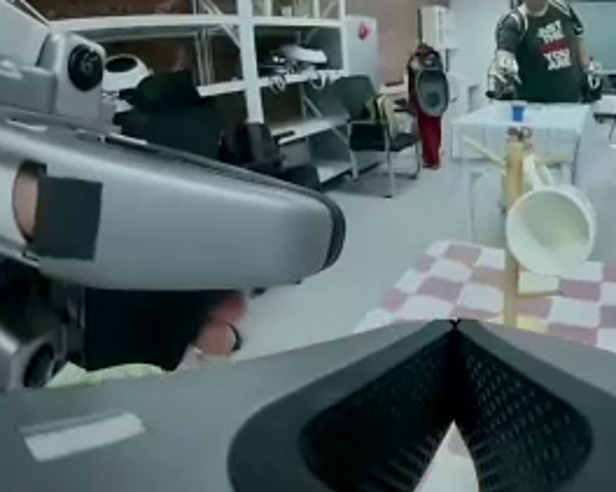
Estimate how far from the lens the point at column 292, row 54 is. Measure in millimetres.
Roughly 2535 mm.

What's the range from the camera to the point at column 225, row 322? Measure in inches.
Roughly 5.9 in.

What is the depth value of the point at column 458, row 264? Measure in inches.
Roughly 27.8 in.

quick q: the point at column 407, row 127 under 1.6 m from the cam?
No.

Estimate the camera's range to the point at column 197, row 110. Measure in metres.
Roughly 1.610 m.

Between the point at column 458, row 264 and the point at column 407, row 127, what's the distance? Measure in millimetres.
Roughly 2537 mm.

